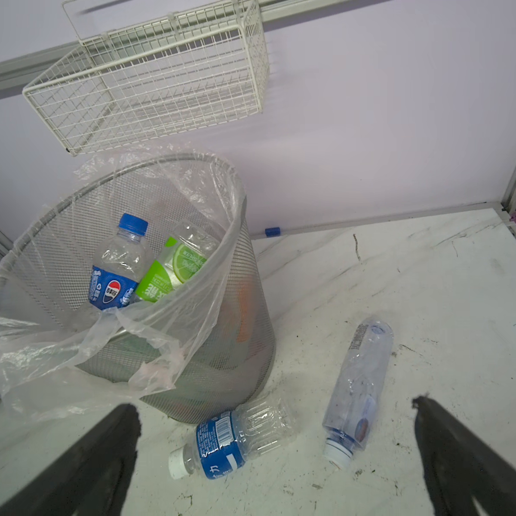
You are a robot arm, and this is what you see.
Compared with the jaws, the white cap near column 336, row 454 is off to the right.
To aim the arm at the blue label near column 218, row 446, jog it 6.2 cm left and 26.8 cm down.
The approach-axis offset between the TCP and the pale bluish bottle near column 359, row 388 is 19.5 cm.
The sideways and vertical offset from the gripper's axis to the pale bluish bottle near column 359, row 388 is 11.5 cm right and 22.9 cm down.
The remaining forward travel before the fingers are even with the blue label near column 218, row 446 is 15.0 cm.
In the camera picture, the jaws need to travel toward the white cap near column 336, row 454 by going down.
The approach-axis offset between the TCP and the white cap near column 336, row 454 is 13.8 cm.
